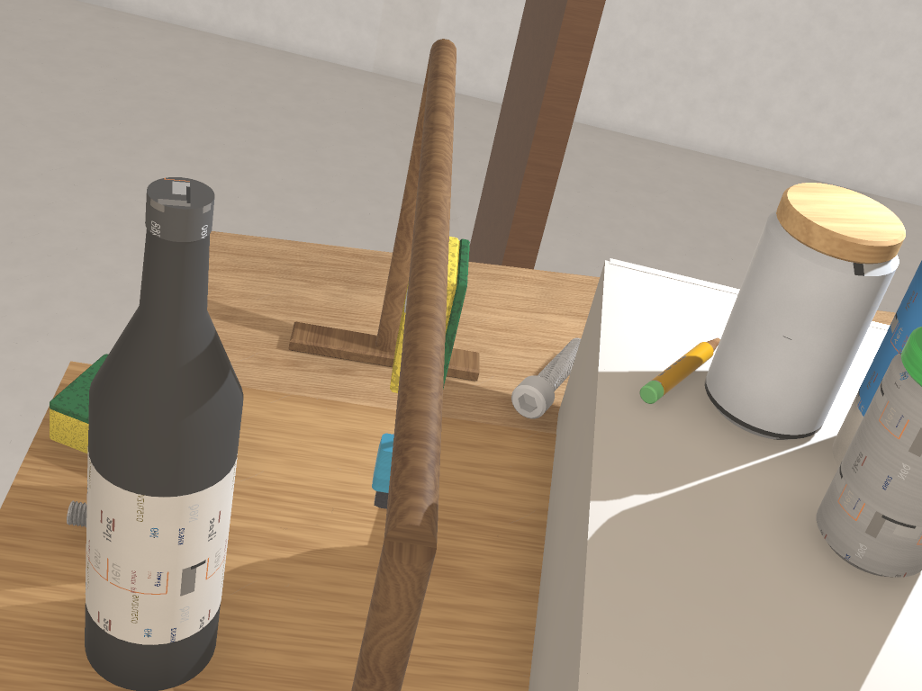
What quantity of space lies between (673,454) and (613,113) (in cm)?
319.3

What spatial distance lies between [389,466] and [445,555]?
11.72 inches

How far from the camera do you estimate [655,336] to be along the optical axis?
2.620 ft

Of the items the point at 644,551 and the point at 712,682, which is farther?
the point at 644,551

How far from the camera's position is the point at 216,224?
109.92 inches

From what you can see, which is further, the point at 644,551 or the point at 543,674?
the point at 543,674

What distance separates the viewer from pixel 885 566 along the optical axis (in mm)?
622

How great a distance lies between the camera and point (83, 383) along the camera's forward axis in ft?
2.67

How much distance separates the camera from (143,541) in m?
0.59

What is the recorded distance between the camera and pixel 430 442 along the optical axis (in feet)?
1.46

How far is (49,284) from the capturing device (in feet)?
8.04

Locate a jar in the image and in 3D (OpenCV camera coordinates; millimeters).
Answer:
(803, 309), at (199, -21, 666)

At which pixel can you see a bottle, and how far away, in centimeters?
(162, 462), 55.9 centimeters

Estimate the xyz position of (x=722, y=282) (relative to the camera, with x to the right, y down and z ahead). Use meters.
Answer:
(0.696, -0.169, 3.058)

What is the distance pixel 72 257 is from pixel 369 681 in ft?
7.53

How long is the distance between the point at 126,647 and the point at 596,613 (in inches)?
10.33

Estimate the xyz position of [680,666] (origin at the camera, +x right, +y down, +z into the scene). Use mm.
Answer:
(105, 154, 551)

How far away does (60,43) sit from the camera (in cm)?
349.6

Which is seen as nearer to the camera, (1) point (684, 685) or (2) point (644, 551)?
(1) point (684, 685)
